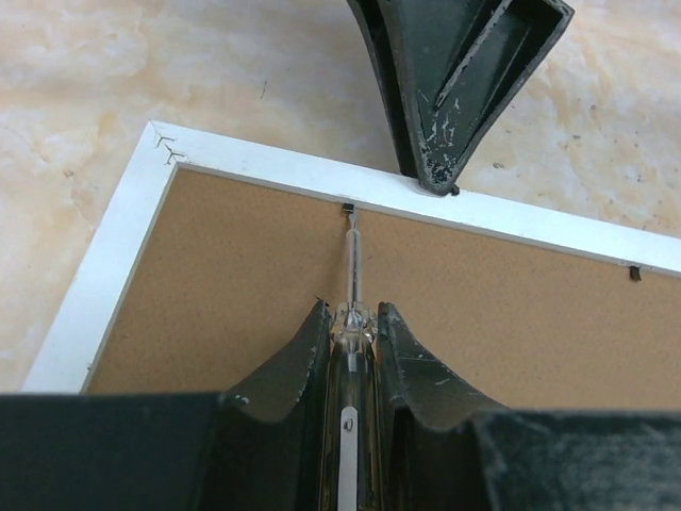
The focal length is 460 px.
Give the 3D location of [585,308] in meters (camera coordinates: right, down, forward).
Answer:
(0.102, 0.022, 0.187)

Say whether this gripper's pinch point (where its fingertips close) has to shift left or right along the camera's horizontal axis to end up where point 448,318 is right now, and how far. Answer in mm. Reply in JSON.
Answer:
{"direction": "right", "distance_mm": 37}

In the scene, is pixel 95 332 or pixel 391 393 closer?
pixel 391 393

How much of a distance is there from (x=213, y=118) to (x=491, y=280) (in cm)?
15.4

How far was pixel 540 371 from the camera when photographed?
17.4 centimetres

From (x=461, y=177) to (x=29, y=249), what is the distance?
0.648ft

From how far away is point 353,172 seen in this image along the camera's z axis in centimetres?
19.6

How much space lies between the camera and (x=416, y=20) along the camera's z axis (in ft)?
0.522

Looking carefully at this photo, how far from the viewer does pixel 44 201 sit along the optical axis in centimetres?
20.1

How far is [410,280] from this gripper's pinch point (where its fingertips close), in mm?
42

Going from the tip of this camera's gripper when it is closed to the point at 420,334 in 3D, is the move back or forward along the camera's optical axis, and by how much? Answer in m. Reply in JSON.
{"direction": "forward", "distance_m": 0.025}

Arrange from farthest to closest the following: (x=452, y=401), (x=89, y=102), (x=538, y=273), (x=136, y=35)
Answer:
(x=136, y=35)
(x=89, y=102)
(x=538, y=273)
(x=452, y=401)

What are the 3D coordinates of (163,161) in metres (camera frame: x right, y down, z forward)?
(-0.071, -0.038, 0.187)

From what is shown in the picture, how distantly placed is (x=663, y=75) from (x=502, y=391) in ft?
0.828

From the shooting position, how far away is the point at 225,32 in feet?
0.839

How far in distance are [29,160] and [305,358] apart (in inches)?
7.17

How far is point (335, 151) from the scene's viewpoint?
230 millimetres

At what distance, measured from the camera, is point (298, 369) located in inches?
3.66

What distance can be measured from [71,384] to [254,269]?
0.231 ft

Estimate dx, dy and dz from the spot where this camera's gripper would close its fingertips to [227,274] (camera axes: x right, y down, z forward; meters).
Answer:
(-0.048, -0.012, 0.026)

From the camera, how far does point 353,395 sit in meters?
0.108

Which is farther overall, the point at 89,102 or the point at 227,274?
the point at 89,102

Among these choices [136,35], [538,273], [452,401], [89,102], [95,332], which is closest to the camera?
[452,401]

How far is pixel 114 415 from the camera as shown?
3.4cm

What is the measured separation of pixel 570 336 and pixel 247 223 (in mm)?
137

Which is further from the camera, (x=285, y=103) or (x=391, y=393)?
(x=285, y=103)

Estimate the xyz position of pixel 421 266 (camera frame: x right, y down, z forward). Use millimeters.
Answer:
(33, 5, 186)
